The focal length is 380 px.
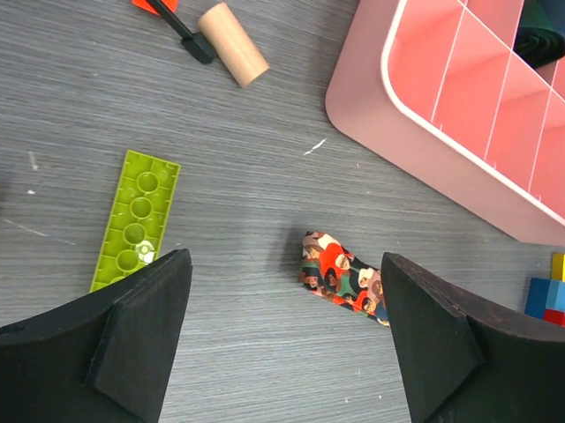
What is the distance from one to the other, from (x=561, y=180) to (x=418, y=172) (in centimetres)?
14.3

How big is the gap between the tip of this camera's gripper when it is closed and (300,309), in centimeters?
15.0

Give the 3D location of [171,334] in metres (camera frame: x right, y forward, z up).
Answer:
(-0.036, 0.126, -0.041)

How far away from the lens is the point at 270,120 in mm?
283

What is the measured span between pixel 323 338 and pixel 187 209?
0.473 feet

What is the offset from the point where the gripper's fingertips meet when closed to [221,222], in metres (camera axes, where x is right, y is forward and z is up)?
(-0.042, 0.114, 0.011)

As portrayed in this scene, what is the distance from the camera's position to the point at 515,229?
36.8cm

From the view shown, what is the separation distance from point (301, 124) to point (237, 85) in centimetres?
5.7

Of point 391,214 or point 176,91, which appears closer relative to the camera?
point 176,91

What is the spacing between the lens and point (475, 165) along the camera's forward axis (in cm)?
26.0

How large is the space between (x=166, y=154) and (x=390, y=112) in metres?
0.146

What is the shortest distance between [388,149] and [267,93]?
0.103 m

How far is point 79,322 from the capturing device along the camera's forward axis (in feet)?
0.255

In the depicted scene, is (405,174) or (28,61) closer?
(28,61)

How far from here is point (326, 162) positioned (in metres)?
0.303

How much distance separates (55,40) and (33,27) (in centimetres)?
1.2

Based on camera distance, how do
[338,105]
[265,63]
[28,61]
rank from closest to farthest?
[28,61]
[265,63]
[338,105]

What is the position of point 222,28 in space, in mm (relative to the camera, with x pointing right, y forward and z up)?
(-39, 246, 118)

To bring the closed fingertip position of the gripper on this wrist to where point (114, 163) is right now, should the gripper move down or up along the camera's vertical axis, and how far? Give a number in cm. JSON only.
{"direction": "up", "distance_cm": 4.8}

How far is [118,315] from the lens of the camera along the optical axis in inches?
3.47

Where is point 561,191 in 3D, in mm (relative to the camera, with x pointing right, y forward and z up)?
(254, 338, 18)

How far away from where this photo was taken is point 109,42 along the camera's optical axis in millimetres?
237

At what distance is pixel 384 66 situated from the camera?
0.222 meters

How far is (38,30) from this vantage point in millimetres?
221

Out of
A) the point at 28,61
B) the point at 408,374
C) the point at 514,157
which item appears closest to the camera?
the point at 408,374

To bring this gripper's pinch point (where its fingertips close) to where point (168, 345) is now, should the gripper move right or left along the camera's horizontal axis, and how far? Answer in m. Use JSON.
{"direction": "left", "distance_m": 0.037}

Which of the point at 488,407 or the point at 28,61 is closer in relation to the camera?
the point at 488,407
